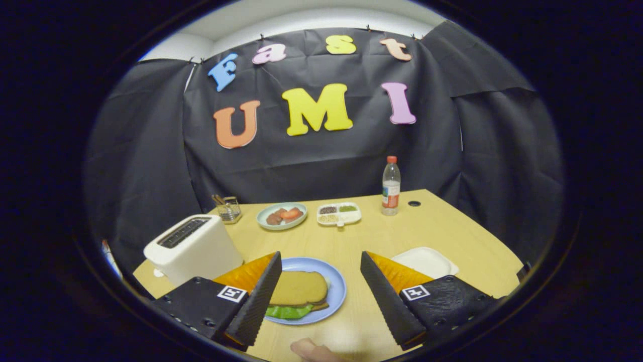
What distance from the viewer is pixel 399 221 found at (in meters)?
0.510

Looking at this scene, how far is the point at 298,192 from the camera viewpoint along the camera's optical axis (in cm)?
90.1

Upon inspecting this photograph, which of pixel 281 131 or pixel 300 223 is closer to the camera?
pixel 300 223

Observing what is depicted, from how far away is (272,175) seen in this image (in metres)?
0.877

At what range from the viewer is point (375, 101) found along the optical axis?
761 millimetres

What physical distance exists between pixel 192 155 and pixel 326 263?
1099mm

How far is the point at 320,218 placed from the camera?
0.572 meters

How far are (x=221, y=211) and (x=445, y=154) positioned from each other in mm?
1235

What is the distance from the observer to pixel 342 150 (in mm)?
850

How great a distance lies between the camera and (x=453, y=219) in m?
0.431

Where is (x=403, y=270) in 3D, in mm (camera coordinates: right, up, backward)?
(58, -74, -95)

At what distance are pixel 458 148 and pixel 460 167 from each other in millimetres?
137

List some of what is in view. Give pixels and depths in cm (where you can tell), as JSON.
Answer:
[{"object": "leafy greens", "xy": [287, 311]}, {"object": "bread slice", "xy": [300, 287]}, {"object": "blue plate", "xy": [335, 287], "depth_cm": 24.8}, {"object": "white toaster", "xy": [193, 247]}, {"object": "wire holder", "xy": [228, 208]}, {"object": "pale plate", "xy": [282, 215], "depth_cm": 60.8}]

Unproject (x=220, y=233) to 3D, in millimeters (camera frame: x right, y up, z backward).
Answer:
(-238, -126, -291)

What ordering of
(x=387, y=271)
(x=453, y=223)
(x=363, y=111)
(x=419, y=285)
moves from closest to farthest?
(x=419, y=285)
(x=387, y=271)
(x=453, y=223)
(x=363, y=111)

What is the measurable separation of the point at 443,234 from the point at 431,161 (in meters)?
0.617

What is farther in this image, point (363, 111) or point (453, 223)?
point (363, 111)

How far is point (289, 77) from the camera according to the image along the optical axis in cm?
73.4
